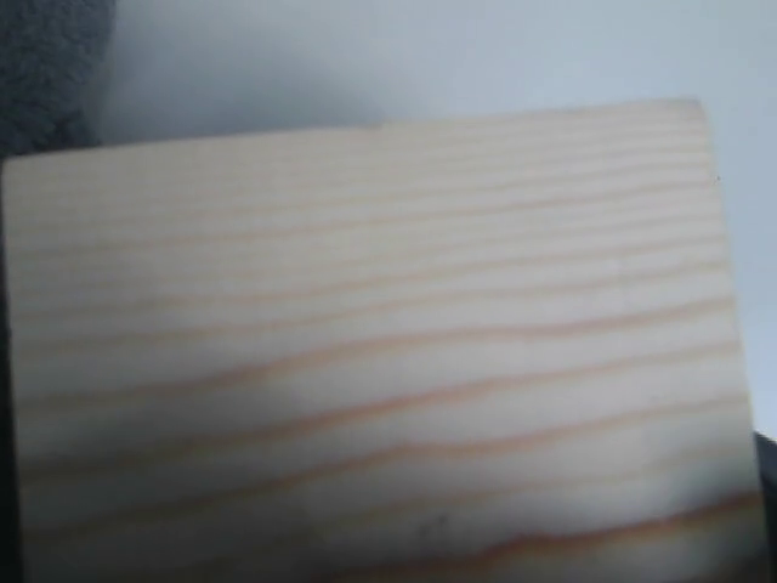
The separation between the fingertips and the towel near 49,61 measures 3.8 inches.
